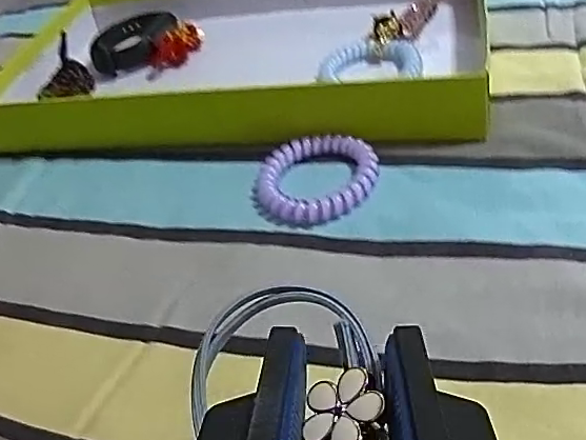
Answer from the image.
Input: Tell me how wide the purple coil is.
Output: A gripper closing on the purple coil needs an opening of about 5.2 centimetres.
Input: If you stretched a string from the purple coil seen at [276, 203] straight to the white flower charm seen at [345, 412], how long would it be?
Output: The 3D distance between the purple coil seen at [276, 203] and the white flower charm seen at [345, 412] comes to 15.5 centimetres.
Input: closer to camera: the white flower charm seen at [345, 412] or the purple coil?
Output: In the comparison between the white flower charm seen at [345, 412] and the purple coil, the closer to the camera is the white flower charm.
